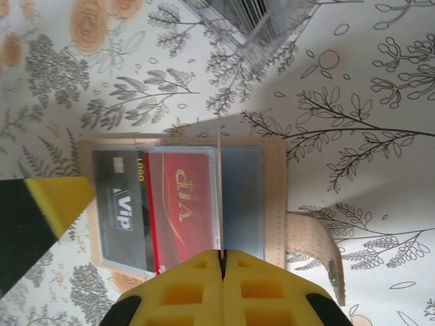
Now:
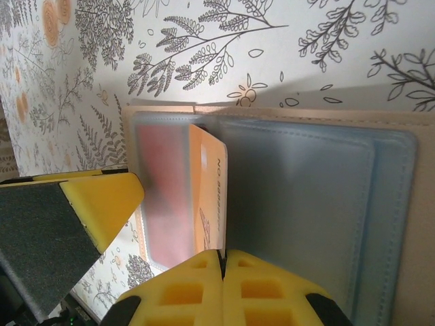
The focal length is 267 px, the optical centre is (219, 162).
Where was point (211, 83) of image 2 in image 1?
[153, 122]
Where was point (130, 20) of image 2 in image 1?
[87, 74]
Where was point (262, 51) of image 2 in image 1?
[185, 105]
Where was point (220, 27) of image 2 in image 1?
[159, 88]
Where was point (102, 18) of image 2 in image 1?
[57, 68]
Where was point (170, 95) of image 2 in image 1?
[120, 129]
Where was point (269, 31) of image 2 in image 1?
[189, 94]
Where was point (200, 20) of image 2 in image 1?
[144, 82]
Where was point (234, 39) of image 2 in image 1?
[169, 96]
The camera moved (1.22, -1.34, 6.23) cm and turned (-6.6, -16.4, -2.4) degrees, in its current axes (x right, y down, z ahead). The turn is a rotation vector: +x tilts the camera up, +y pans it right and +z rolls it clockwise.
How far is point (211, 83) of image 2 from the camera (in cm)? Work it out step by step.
In image 1: (153, 122)
Lens distortion: small
With the camera's turn undone = (153, 122) rotated by (6.6, 16.4, 2.4) degrees = (233, 90)
Parallax in x = 233 − 211 = 22 px
Pixels from centre = 233 − 219 = 14 px
Depth = (focal length × move right − pixels from centre × move ahead) ÷ parallax = (267 × 1.22 − 14 × 6.23) ÷ 22 = (325.74 − 87.22) ÷ 22 = 238.52 ÷ 22 = 10.8 cm
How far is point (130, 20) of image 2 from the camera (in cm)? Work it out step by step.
In image 1: (87, 74)
Lens distortion: small
With the camera's turn undone = (87, 74) rotated by (6.6, 16.4, 2.4) degrees = (173, 44)
Parallax in x = 173 − 130 = 43 px
Pixels from centre = 173 − 219 = -46 px
Depth = (focal length × move right − pixels from centre × move ahead) ÷ parallax = (267 × 1.22 − (-46) × 6.23) ÷ 43 = (325.74 − (-286.58)) ÷ 43 = 612.32 ÷ 43 = 14.2 cm
